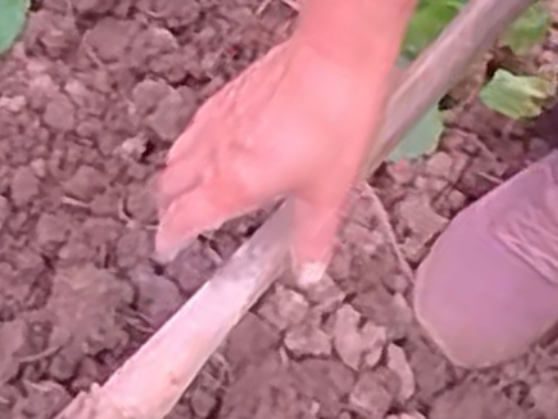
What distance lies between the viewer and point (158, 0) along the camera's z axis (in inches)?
32.26

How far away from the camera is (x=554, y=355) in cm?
73.7

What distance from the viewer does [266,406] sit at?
637mm

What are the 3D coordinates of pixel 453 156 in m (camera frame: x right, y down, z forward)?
(0.124, -0.041, 0.797)

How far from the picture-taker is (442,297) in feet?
2.462

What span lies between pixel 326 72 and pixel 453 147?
36.7cm

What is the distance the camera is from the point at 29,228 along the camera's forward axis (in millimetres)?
753

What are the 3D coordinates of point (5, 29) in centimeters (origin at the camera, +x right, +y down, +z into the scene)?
(-22.1, -14.7, 79.5)

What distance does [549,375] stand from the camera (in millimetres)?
733

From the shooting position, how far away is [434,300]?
0.749 m

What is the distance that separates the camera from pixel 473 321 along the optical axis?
29.63 inches

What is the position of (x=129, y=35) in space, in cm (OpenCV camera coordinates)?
(-12.5, -14.6, 84.0)

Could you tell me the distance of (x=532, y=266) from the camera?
728 millimetres
